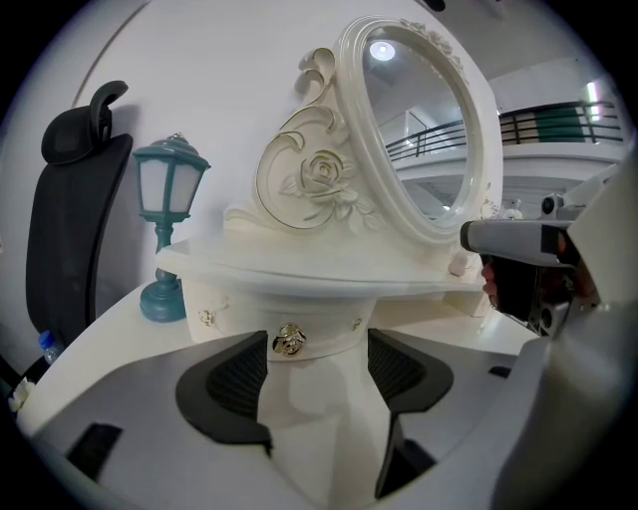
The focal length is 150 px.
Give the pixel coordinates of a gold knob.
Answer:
[288, 339]

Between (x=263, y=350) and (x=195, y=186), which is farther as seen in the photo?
(x=195, y=186)

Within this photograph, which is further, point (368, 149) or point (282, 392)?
point (368, 149)

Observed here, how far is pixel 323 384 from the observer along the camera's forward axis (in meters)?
0.12

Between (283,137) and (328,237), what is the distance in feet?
0.50

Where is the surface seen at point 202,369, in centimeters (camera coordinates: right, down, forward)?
(-4.8, 4.7, 4.3)

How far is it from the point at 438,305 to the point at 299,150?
0.45 metres

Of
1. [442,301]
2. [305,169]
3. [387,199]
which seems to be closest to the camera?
[305,169]

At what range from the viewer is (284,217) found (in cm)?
19.3

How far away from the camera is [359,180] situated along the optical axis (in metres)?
0.21

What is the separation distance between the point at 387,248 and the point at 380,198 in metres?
0.09

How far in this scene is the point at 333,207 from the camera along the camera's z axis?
21.1 centimetres

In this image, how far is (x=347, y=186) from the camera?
21.1 cm

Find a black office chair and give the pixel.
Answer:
[75, 229]

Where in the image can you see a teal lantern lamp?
(166, 229)

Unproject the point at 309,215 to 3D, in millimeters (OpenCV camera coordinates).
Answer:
(-14, -55, 204)

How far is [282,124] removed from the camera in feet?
0.53

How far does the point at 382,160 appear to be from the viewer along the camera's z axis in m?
0.20

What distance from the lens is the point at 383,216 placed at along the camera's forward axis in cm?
24.1

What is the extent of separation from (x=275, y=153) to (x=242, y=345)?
0.668ft
